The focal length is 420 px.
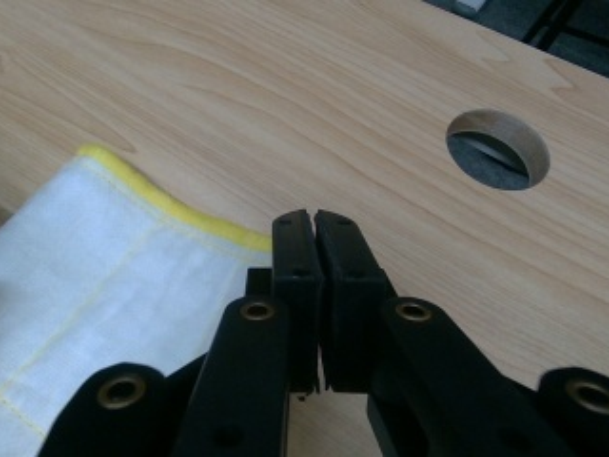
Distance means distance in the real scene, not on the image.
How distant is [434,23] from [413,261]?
0.521 ft

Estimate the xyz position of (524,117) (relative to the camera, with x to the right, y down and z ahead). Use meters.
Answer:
(0.113, -0.057, 0.222)

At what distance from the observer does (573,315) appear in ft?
0.565

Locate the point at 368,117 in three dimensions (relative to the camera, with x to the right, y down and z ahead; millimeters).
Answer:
(32, -56, 211)

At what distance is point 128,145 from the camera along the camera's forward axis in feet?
0.616

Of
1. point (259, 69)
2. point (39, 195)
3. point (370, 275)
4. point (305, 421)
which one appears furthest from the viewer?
point (259, 69)

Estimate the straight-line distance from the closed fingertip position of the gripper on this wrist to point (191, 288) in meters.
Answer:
0.066

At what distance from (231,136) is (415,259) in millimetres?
102

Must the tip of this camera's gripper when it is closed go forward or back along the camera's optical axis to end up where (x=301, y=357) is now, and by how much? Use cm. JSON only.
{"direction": "back", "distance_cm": 3.5}

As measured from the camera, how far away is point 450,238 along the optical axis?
0.183 meters

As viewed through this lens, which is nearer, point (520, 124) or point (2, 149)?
point (2, 149)

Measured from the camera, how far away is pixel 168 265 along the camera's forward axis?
16.2 centimetres

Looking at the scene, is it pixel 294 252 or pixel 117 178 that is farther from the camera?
pixel 117 178

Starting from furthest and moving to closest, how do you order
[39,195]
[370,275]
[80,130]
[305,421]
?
[80,130] → [39,195] → [305,421] → [370,275]

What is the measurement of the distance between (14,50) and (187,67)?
0.311 ft

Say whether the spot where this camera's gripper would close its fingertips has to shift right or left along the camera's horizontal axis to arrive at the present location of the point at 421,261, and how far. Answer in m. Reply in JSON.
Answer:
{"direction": "right", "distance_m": 0.049}

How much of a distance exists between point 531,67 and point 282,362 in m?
0.249

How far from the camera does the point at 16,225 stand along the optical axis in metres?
0.161

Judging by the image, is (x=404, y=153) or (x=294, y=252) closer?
(x=294, y=252)

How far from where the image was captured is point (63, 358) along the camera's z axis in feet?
0.462

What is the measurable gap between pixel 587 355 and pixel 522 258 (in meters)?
0.042

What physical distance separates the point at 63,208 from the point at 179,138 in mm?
61

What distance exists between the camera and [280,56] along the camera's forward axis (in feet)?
0.742

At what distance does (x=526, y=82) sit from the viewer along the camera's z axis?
23.5cm

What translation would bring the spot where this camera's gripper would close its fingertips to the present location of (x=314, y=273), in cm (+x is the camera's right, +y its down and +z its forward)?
(0.3, 0.2, -3.5)

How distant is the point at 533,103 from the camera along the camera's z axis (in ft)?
0.747

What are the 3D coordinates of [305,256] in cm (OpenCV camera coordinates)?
(0.0, 0.6, 8.4)
